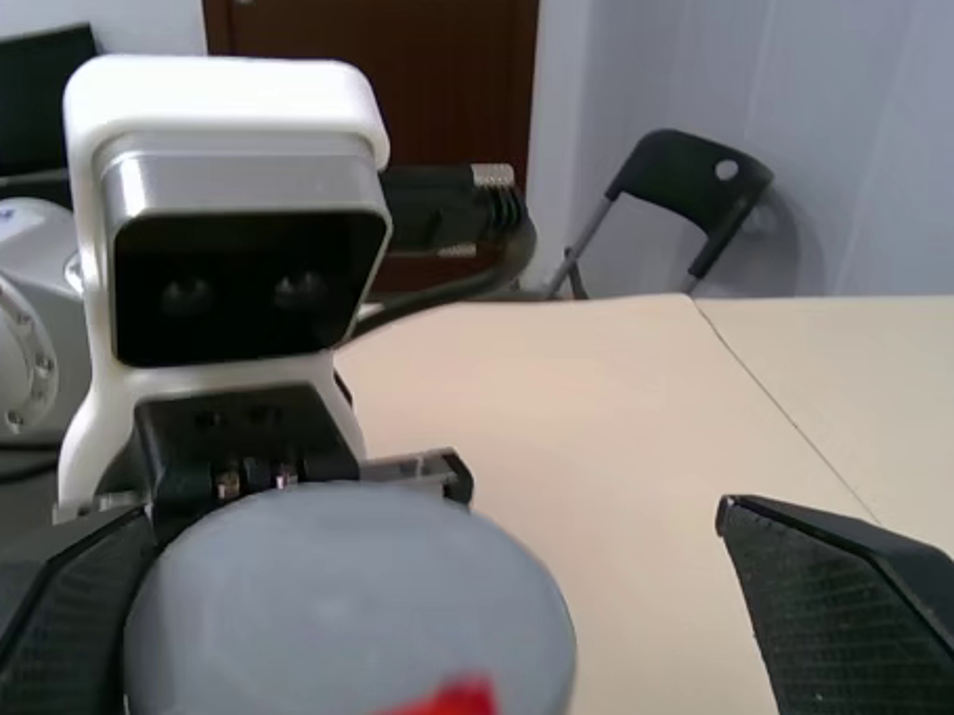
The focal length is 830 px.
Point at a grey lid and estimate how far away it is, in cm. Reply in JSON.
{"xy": [353, 640], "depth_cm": 8.3}
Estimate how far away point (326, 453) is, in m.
0.143
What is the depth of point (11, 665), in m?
0.063
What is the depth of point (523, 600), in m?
0.088
